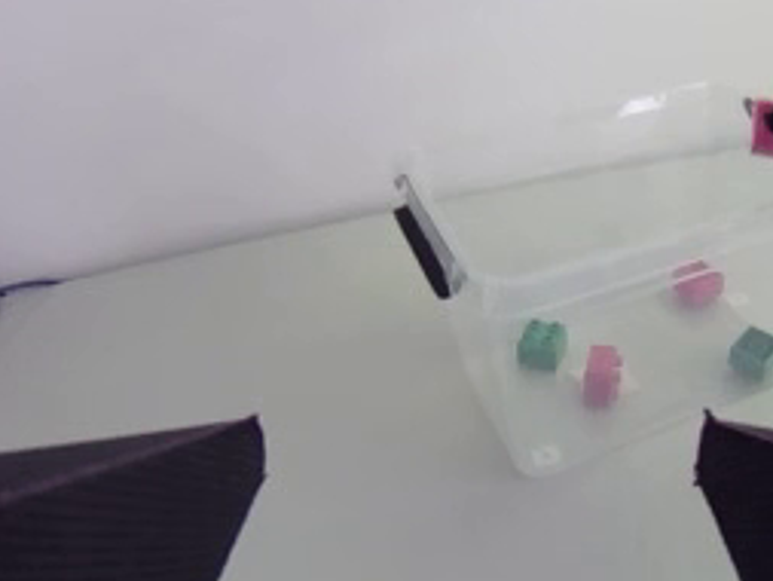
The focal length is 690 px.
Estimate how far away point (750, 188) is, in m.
0.512
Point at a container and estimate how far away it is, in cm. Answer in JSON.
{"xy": [585, 218], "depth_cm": 52.8}
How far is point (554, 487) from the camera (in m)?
0.432
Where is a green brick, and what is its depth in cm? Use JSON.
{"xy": [756, 353], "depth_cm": 46.4}
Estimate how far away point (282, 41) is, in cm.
64.7
